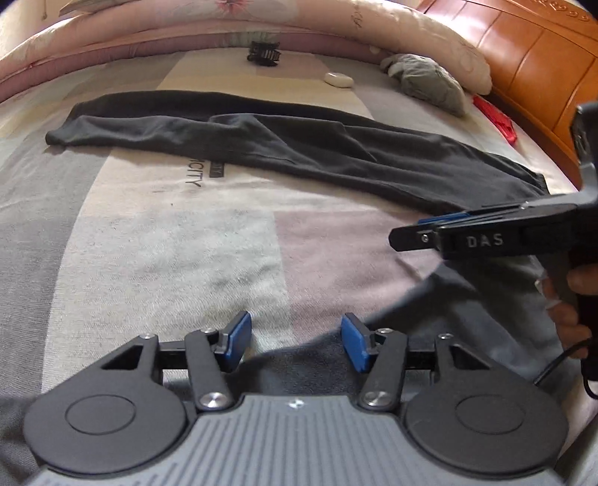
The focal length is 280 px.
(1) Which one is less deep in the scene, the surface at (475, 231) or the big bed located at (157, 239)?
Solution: That would be the surface at (475, 231).
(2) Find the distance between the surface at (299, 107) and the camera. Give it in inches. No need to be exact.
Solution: It's 12 in away.
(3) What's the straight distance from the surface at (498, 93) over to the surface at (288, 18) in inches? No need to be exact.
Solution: About 33 in apart.
